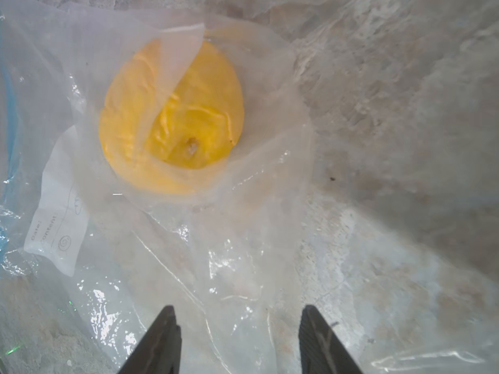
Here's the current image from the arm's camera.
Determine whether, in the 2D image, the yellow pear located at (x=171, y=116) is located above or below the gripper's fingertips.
Above.
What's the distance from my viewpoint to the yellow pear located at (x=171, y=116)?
5.4in.
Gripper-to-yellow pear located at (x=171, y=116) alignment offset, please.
1.3in left, 1.8in up.
